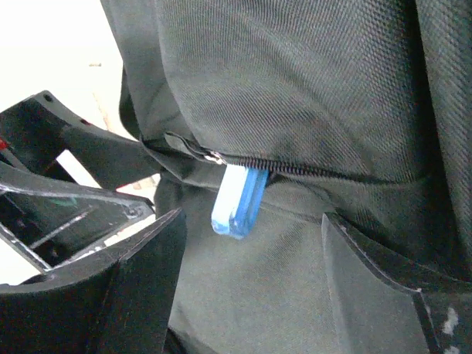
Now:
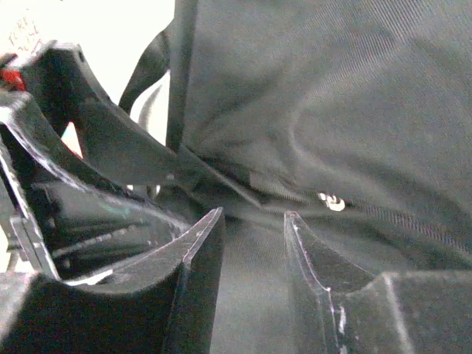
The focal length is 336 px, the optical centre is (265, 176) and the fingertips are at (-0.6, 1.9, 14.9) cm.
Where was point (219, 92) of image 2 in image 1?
[147, 77]
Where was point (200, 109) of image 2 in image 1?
[138, 98]
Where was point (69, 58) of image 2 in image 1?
[36, 103]
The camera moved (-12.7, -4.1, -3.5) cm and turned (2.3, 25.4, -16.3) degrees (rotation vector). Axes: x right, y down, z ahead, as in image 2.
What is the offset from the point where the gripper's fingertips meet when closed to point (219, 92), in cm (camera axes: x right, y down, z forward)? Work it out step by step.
In image 1: (147, 77)
Lens distortion: small
Without the rotation = (147, 77) rotated by (-2.3, -25.4, 16.3) degrees = (-15, 3)
Disparity in x = -15 - 219 = -234 px
Pixels from centre = -15 - 265 = -280 px
Depth = (focal length · move right - pixels from centre · move ahead) / disparity = (336 · (-12.7) - (-280) · (-3.5)) / (-234) = (-4267.2 - 980) / (-234) = -5247.2 / (-234) = 22.4 cm
Right of the camera = (x - centre x) · depth / focal length = (219 - 265) · 22.4 / 336 = -3.1 cm
Down from the camera = (y - centre y) · depth / focal length = (92 - 176) · 22.4 / 336 = -5.6 cm
Offset = (right, down, depth) - fingertips = (-3.1, -5.6, 22.4) - (-0.6, 1.9, 14.9) = (-2.5, -7.5, 7.5) cm
Between the fingers? no
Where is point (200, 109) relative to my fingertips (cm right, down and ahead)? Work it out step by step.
In image 1: (138, 98)
Lens distortion: small
Without the rotation = (138, 98) rotated by (-2.3, -25.4, 16.3) degrees = (-39, 22)
Disparity in x = -39 - 200 = -239 px
Pixels from centre = -39 - 265 = -304 px
Depth = (focal length · move right - pixels from centre · move ahead) / disparity = (336 · (-12.7) - (-304) · (-3.5)) / (-239) = (-4267.2 - 1064) / (-239) = -5331.2 / (-239) = 22.3 cm
Right of the camera = (x - centre x) · depth / focal length = (200 - 265) · 22.3 / 336 = -4.3 cm
Down from the camera = (y - centre y) · depth / focal length = (109 - 176) · 22.3 / 336 = -4.4 cm
Offset = (right, down, depth) - fingertips = (-4.3, -4.4, 22.3) - (-0.6, 1.9, 14.9) = (-3.7, -6.3, 7.4) cm
Between the fingers? no
